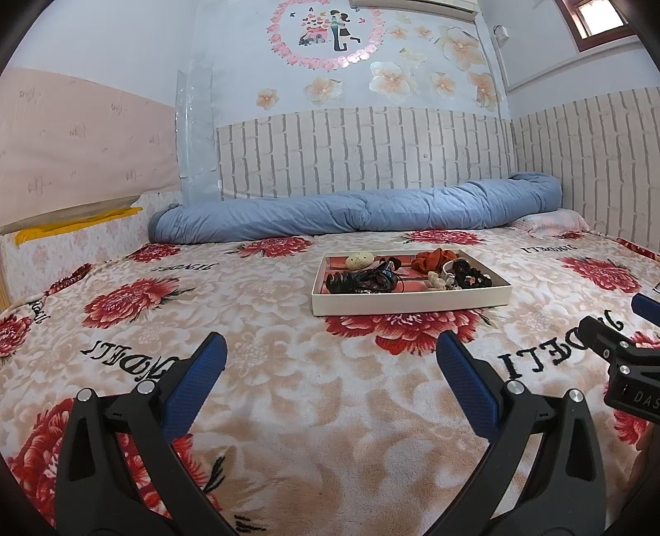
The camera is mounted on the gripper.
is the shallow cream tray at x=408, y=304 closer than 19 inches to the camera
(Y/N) Y
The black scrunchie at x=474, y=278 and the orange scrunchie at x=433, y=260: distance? 4.3 inches
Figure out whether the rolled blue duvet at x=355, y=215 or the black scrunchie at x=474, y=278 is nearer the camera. the black scrunchie
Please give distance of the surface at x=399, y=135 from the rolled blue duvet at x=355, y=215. 26.1 inches
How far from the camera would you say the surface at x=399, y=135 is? 48.9 inches
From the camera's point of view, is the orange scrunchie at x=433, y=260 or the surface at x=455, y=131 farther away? the surface at x=455, y=131
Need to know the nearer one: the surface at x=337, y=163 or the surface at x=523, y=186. the surface at x=523, y=186
